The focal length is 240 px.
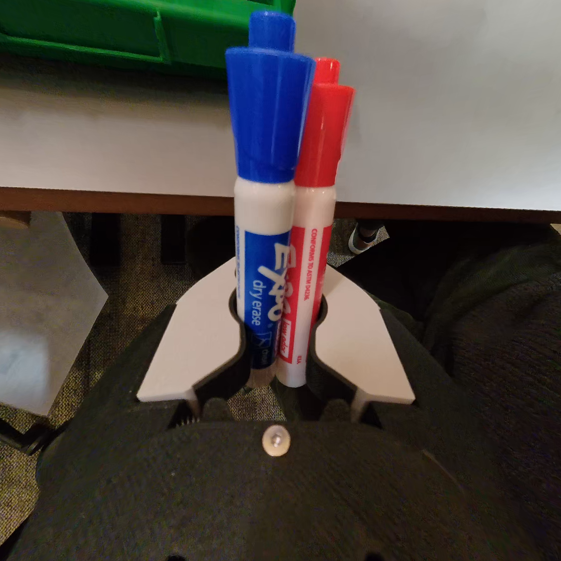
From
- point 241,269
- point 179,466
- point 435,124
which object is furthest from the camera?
point 435,124

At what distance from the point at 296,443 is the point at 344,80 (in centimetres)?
24.8

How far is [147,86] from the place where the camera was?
0.508ft

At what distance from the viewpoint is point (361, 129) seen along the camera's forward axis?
0.621ft

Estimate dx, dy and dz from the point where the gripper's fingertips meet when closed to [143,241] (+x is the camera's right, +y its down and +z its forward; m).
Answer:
(-0.461, -0.122, 0.653)

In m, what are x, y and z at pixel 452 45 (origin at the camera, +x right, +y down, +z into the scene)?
(0.164, -0.224, 0.225)

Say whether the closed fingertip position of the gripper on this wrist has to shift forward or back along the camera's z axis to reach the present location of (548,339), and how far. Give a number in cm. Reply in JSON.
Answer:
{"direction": "forward", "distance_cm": 5.0}

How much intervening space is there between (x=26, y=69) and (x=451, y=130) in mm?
313

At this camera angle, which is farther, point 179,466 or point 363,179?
point 363,179

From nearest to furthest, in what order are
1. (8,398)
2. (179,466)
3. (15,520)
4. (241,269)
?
(179,466) < (241,269) < (8,398) < (15,520)

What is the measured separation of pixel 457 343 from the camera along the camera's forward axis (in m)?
0.246

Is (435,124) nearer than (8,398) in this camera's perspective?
Yes

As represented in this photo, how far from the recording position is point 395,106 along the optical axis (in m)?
0.200

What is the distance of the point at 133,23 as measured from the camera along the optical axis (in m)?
0.115

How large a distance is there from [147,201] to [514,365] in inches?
12.48

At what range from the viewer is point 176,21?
4.56 inches

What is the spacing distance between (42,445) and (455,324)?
1.022m

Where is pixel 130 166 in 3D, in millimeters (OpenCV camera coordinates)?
(-93, -70, 146)

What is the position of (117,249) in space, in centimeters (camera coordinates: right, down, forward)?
(-53.4, -10.2, 77.3)

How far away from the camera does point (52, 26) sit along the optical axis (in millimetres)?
112

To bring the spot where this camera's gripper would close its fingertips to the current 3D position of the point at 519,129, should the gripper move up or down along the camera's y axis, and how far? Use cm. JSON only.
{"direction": "up", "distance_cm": 14.0}

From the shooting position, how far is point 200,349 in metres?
0.075

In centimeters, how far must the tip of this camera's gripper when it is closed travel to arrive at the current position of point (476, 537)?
12.2

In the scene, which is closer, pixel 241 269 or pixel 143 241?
pixel 241 269

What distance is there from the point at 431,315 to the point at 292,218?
0.296 m

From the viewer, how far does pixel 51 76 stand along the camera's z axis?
0.142 meters

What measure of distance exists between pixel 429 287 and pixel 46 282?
641mm
